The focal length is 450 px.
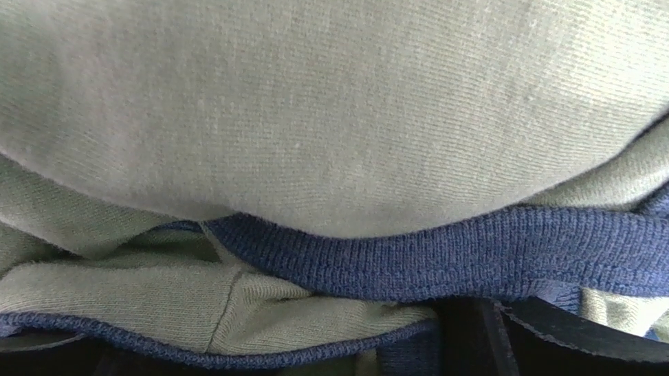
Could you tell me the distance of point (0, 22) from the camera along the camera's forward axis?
0.066 meters

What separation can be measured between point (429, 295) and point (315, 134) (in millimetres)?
41

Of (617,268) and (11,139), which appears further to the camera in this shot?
(617,268)

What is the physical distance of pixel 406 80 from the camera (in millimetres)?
72

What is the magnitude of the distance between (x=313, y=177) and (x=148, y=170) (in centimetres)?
2.8

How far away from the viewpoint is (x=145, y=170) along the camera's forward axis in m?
0.075

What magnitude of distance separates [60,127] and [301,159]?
0.131ft

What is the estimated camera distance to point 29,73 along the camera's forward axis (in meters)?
0.069

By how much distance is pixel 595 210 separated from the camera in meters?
0.090

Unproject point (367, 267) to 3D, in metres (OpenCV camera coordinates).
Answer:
(0.006, 0.016, 0.089)

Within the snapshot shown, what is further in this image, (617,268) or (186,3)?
(617,268)

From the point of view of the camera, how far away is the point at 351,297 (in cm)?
9.2

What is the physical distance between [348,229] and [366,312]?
2.0 centimetres

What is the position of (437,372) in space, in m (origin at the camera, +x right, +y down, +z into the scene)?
(0.023, 0.042, 0.100)

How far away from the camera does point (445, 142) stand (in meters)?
0.076

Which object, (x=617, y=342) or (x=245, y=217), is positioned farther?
(x=245, y=217)

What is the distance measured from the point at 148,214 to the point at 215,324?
2.8 centimetres

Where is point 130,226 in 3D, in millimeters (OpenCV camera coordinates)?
(-43, 8, 93)

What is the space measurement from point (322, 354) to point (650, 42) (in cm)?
8.1

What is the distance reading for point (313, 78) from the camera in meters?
0.071

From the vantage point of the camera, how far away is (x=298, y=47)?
69 mm
